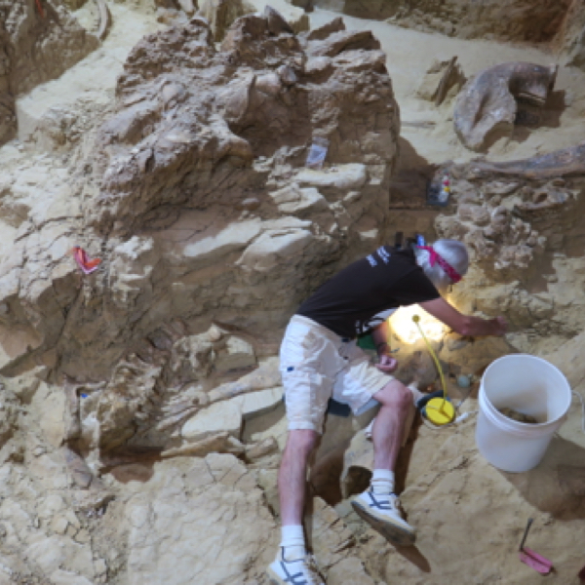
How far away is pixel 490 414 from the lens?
2.62m

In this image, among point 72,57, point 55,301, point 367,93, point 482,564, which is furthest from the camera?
point 72,57

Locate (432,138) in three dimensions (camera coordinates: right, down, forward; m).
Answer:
(1.49, -1.64, 5.29)

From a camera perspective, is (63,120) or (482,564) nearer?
(482,564)

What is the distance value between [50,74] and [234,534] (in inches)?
212

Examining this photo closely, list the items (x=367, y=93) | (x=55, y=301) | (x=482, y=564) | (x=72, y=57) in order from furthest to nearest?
(x=72, y=57) > (x=367, y=93) > (x=55, y=301) > (x=482, y=564)

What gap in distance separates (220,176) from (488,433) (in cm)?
246

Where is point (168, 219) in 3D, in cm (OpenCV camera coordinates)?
(-89, -52, 355)

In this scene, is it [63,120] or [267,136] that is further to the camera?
[63,120]

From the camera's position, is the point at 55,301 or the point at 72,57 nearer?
the point at 55,301

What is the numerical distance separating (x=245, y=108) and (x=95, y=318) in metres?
1.90

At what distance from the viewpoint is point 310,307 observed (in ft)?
10.8

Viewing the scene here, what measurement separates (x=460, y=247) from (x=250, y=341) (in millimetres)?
1646

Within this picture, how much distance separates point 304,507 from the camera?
2803 millimetres

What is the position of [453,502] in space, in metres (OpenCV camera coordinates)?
(0.88, 1.14, 2.70)

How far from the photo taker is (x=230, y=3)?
249 inches

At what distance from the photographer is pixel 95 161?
3.76 meters

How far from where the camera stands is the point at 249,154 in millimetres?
3623

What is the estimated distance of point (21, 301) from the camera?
3334 mm

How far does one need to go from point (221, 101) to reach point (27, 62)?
3113 millimetres

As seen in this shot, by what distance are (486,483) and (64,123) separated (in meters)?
4.65

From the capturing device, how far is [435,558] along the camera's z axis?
258 centimetres

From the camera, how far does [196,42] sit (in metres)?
4.14
